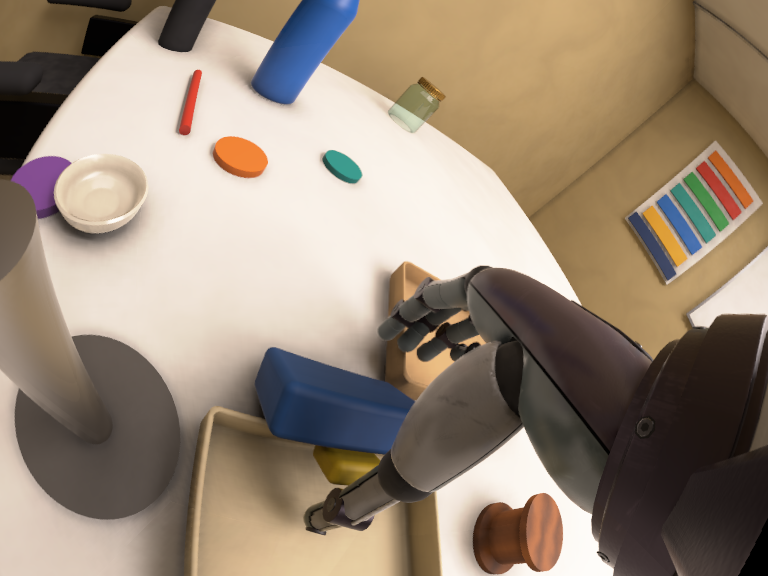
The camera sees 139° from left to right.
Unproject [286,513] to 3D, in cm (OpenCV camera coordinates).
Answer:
(-5.2, 11.9, 13.2)

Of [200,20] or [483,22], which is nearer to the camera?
[200,20]

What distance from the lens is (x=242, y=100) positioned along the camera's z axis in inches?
12.87

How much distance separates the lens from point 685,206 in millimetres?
1480

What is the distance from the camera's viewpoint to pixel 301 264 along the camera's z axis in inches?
9.73

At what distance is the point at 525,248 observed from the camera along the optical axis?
0.82m

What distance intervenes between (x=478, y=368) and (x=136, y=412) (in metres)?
0.15

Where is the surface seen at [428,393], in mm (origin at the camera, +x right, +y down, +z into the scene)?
(13, 31, 89)

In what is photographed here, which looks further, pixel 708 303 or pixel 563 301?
pixel 708 303

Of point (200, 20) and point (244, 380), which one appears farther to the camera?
point (200, 20)

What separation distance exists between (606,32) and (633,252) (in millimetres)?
1569

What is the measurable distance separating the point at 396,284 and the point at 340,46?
997mm

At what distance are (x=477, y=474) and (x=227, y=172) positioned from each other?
0.35m

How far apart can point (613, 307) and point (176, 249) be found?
2.60m

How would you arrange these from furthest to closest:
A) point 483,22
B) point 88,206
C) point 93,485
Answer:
point 483,22, point 88,206, point 93,485

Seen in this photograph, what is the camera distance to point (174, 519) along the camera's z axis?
97mm

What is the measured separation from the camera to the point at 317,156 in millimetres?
361

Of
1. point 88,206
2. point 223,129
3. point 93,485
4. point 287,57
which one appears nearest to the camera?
point 93,485

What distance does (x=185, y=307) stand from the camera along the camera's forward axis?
0.536 ft

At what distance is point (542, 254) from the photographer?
96.1cm

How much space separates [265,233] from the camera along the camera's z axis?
239 mm

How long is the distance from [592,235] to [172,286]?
8.708 ft

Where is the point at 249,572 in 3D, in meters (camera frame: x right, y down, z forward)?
(-0.066, 0.139, 0.099)
